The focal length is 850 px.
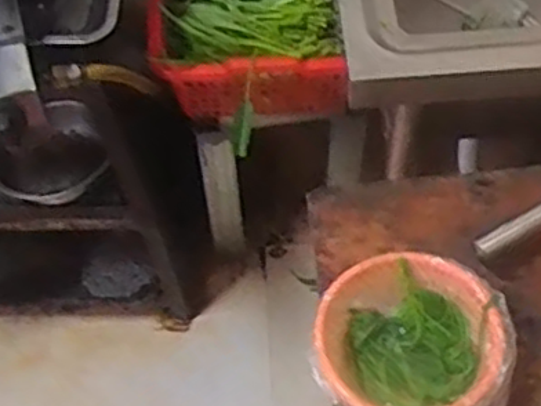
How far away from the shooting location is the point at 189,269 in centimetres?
176.6

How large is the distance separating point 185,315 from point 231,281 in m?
0.12

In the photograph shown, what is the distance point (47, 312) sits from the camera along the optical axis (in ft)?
5.98

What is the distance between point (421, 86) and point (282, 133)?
50.6 centimetres

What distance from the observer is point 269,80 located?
4.187 feet

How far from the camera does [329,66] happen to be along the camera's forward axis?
125.8cm

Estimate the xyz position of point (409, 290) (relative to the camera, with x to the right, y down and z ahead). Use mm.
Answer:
(147, 93, 899)

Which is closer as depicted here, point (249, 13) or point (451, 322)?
point (451, 322)

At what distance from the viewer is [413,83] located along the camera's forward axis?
3.206ft

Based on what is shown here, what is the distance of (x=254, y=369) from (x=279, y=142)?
1.824 ft

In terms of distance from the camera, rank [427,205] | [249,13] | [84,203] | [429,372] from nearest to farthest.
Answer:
1. [429,372]
2. [427,205]
3. [249,13]
4. [84,203]

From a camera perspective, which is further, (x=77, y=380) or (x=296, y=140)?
(x=77, y=380)

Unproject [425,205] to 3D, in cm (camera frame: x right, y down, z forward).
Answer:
(18.8, 0.2, 102.0)

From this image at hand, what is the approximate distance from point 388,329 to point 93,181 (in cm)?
66.2

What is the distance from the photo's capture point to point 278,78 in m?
1.26

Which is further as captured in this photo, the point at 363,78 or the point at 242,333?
the point at 242,333

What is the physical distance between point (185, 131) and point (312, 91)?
22.1 cm

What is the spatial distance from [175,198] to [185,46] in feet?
1.15

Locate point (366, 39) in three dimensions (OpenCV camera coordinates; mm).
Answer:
(118, -201, 1037)

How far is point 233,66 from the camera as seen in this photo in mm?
1245

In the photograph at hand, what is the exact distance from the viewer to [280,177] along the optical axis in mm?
1567

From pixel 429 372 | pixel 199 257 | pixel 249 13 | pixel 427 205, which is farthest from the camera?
pixel 199 257

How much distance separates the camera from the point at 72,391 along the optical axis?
5.991 feet
